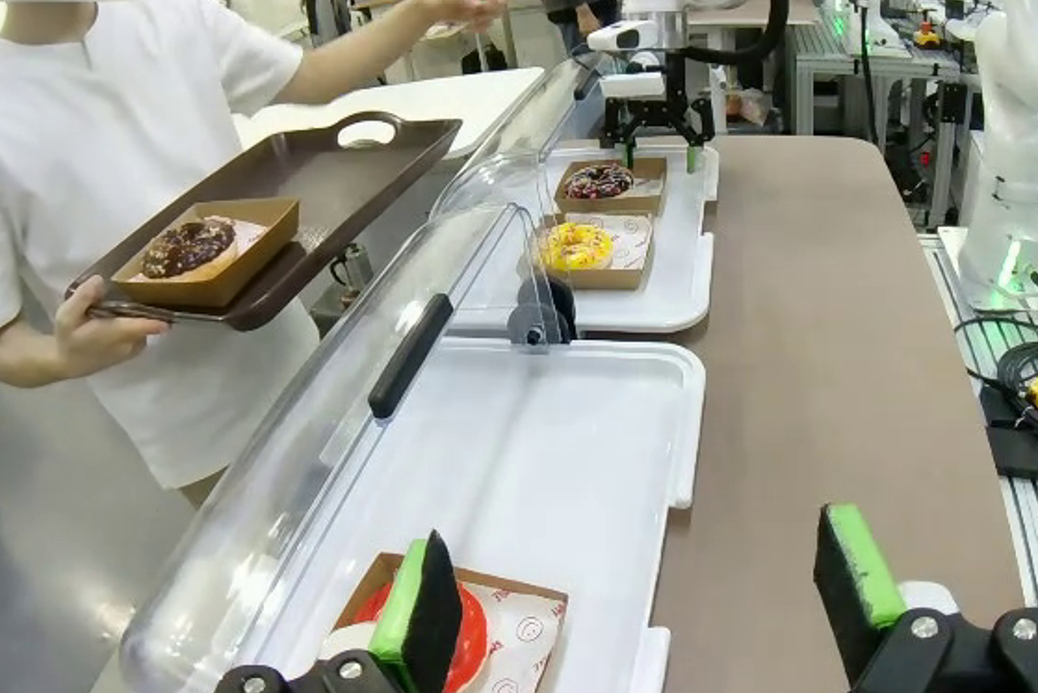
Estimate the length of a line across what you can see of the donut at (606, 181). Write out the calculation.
Physical size ≈ 8.6 cm
Opposite edges: (569, 181), (634, 181)
Apparent size = 634 − 569 = 65 px
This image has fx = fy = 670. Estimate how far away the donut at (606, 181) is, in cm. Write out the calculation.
Distance from the camera = focal length × physical size ÷ apparent size = 670 × 8.6 ÷ 65 = 88.6 cm
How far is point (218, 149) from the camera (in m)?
0.66
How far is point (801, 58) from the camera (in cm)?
203.5
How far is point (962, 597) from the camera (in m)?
0.38
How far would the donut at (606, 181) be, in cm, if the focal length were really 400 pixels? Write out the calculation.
Distance from the camera = focal length × physical size ÷ apparent size = 400 × 8.6 ÷ 65 = 52.9 cm
